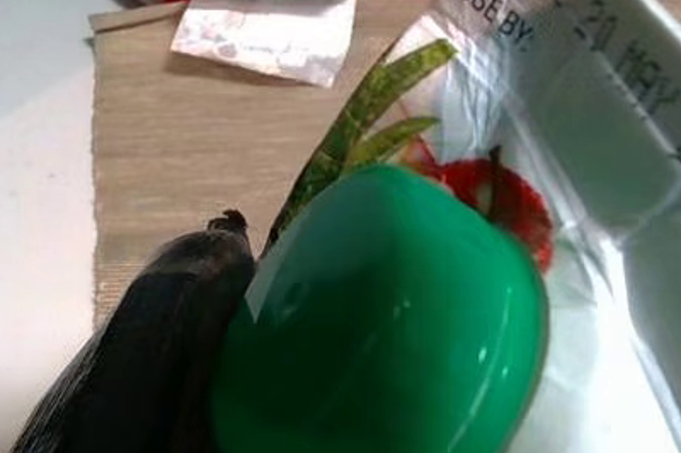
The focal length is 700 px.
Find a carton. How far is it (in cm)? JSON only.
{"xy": [593, 275], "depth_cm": 6.6}
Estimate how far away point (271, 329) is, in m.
0.067
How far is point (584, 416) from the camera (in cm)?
5.9
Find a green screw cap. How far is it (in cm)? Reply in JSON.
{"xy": [378, 370], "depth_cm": 5.9}
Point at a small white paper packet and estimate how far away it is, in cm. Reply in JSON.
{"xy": [266, 34], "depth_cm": 29.7}
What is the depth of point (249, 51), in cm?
29.0
